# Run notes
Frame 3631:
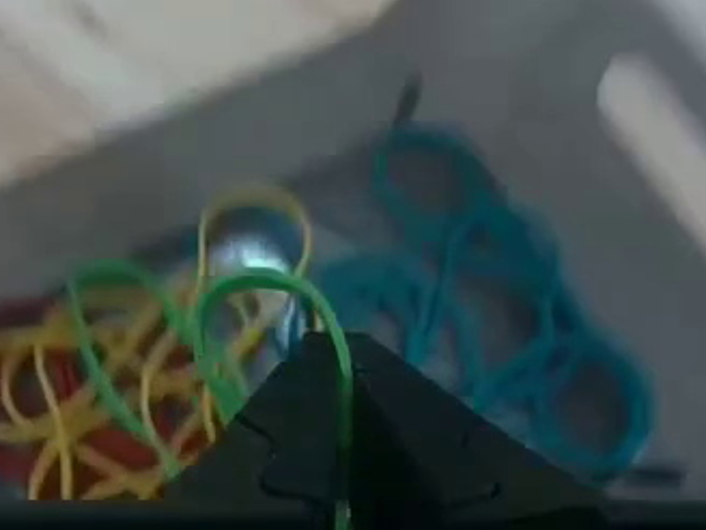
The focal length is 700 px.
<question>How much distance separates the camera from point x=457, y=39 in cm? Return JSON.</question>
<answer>{"answer_cm": 25.8}</answer>
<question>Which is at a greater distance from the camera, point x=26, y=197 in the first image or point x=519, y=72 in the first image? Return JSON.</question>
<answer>{"answer": "point x=519, y=72 in the first image"}</answer>
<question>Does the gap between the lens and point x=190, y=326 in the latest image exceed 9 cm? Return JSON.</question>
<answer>{"answer": true}</answer>
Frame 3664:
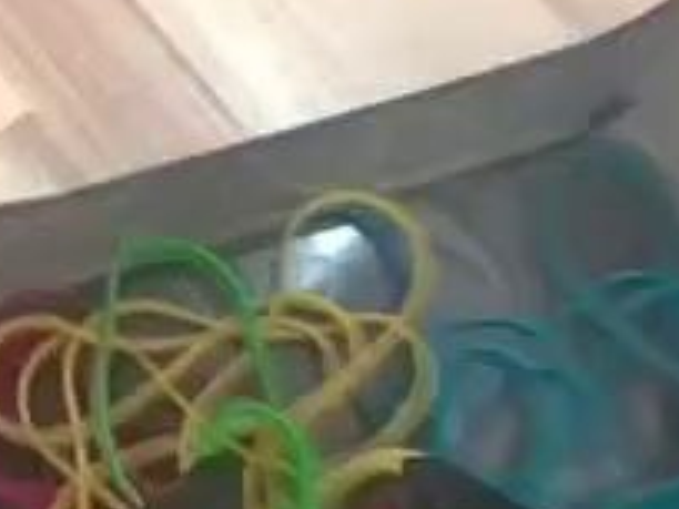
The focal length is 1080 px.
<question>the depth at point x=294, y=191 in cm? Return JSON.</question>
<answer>{"answer_cm": 25.0}</answer>
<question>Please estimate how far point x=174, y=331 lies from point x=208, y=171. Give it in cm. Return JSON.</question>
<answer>{"answer_cm": 3.8}</answer>
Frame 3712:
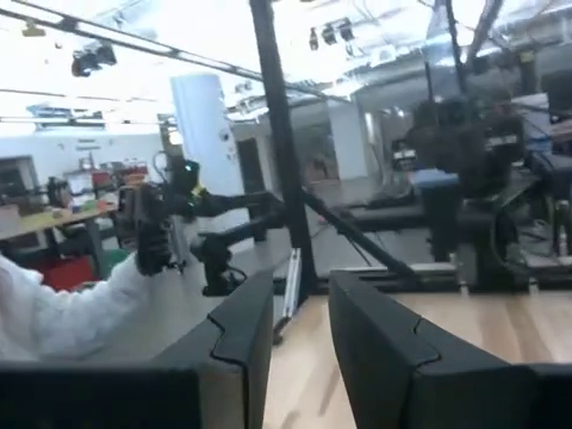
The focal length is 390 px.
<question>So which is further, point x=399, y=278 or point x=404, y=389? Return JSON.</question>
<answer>{"answer": "point x=399, y=278"}</answer>
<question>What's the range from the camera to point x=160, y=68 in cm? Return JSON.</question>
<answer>{"answer_cm": 477.9}</answer>
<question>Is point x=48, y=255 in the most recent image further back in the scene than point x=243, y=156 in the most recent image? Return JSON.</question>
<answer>{"answer": false}</answer>
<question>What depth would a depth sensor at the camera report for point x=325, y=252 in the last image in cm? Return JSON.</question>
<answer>{"answer_cm": 88.7}</answer>
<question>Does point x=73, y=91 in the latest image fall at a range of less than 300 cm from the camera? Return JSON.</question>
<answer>{"answer": false}</answer>
